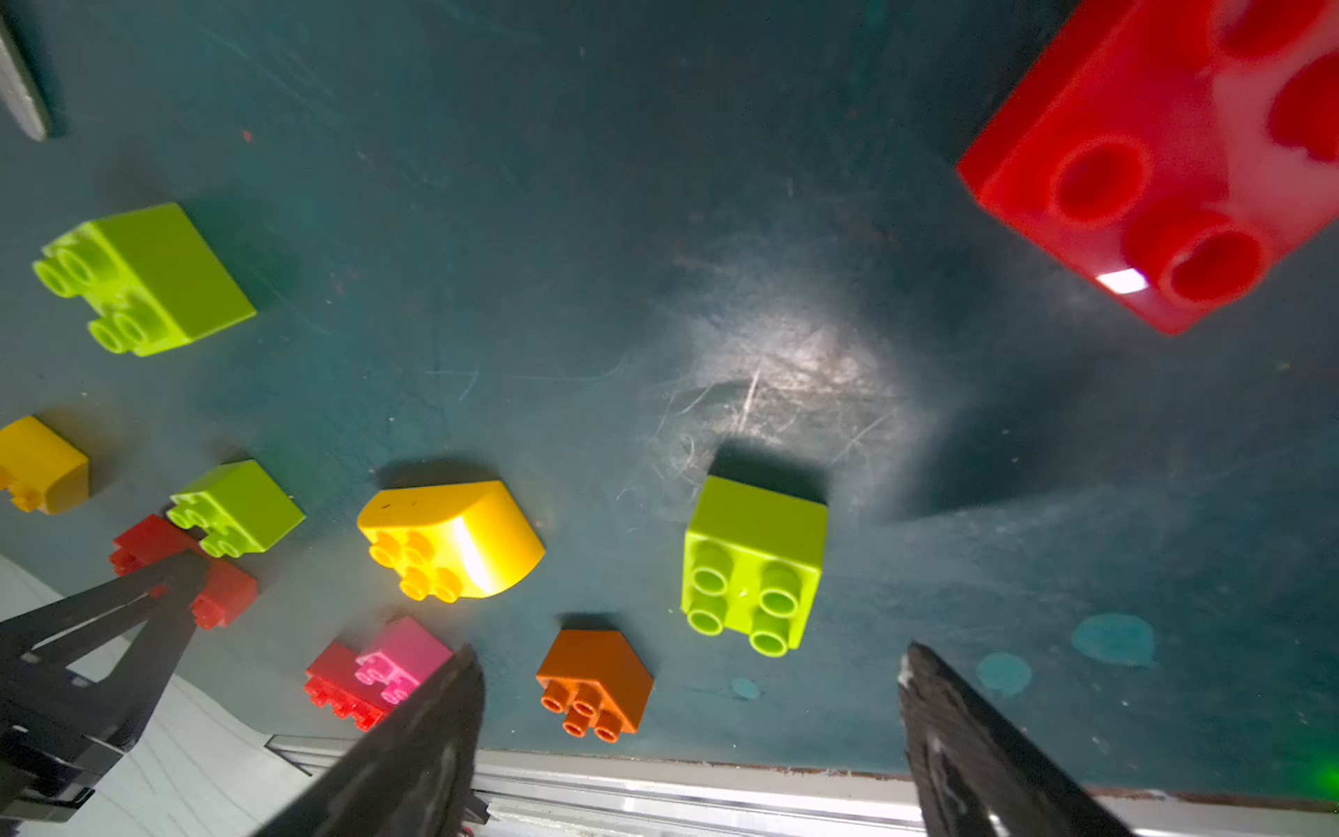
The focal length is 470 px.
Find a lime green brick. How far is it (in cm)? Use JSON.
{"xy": [754, 566], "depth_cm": 10.7}
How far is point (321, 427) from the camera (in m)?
0.166
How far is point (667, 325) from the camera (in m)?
0.102
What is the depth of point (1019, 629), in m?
0.117
